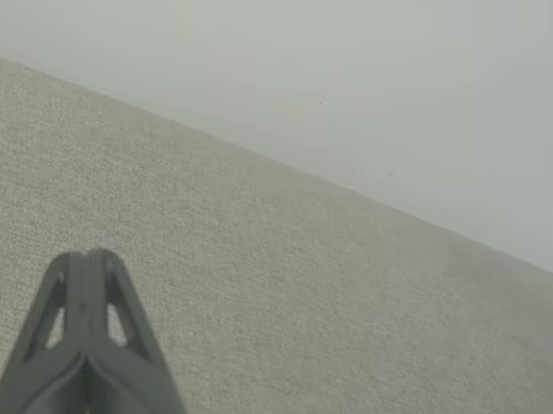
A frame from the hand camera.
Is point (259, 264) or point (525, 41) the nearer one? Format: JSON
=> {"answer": "point (259, 264)"}
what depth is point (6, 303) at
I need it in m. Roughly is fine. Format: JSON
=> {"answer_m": 0.23}
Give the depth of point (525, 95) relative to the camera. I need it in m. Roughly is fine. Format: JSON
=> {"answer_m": 0.74}
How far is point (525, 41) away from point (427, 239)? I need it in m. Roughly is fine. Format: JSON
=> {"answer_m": 0.30}
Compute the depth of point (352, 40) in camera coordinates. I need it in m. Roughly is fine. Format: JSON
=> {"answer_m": 0.66}
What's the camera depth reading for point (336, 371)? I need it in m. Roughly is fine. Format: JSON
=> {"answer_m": 0.32}
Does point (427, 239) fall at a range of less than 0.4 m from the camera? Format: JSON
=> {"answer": false}
